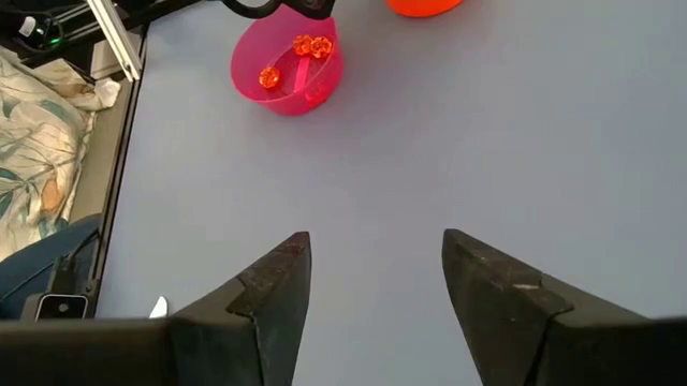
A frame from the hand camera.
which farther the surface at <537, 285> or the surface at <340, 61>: The surface at <340, 61>
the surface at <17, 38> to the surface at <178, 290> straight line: 21 in
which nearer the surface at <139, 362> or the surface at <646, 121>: The surface at <139, 362>
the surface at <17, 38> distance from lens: 22 in
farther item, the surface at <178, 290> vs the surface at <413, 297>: The surface at <178, 290>
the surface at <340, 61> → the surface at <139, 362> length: 14 in
